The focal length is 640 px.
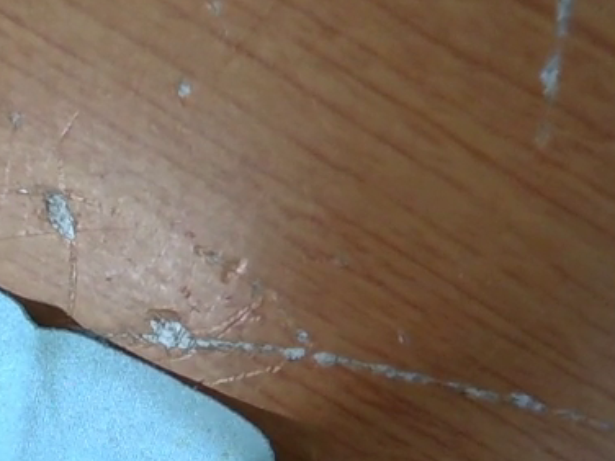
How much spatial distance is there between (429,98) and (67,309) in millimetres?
55

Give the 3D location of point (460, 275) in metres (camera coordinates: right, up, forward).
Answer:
(0.018, -0.005, 0.076)

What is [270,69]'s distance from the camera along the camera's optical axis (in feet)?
0.234

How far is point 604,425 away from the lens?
79mm

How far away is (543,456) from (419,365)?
0.021 meters

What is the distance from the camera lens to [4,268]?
0.086m

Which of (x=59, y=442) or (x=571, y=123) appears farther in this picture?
(x=59, y=442)

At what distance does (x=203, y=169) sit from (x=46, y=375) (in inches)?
1.62

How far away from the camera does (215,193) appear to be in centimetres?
7.8

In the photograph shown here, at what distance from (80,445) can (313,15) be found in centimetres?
7.1

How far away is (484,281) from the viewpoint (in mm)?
76

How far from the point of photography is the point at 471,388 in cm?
8.1

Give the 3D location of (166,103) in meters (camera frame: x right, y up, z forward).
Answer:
(-0.016, 0.015, 0.075)

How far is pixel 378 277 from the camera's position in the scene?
7.8 centimetres

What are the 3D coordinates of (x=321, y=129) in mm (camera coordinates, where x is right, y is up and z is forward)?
(1, 11, 73)

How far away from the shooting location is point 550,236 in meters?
0.072

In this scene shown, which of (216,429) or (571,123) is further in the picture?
(216,429)

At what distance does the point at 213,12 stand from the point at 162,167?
19 millimetres

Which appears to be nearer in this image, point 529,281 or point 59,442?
point 529,281

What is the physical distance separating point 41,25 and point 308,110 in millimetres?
32

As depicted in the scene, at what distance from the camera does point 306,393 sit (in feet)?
0.279
